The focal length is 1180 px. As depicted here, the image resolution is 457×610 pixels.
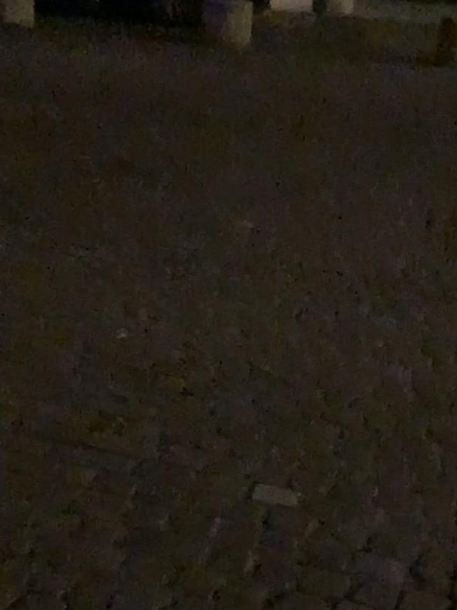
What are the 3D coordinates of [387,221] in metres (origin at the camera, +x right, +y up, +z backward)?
(0.67, 0.35, -5.02)

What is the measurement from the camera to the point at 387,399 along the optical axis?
10.5ft

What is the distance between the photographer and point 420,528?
8.26 feet

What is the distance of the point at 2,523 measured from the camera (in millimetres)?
2422

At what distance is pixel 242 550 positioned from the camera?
7.81 ft

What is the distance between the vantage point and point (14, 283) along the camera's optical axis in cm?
397

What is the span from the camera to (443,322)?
3885 millimetres

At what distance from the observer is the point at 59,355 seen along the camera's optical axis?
337 centimetres

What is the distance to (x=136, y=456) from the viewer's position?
278 cm

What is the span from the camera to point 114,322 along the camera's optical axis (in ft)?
12.0
